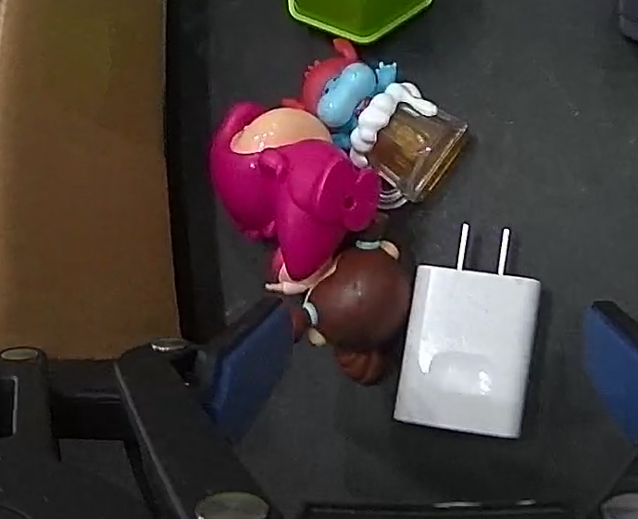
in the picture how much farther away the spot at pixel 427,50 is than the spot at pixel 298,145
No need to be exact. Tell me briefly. Close to 4 centimeters.
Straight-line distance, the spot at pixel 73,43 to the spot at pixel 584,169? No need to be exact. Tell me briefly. About 16 centimeters, straight-line.
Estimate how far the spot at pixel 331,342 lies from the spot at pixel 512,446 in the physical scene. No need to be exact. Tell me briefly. Around 6 centimeters.
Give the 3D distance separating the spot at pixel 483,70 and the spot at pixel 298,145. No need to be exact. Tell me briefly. Best guess: 7 centimeters.
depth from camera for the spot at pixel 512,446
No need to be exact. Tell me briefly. It's roughly 20 centimeters from the lens.
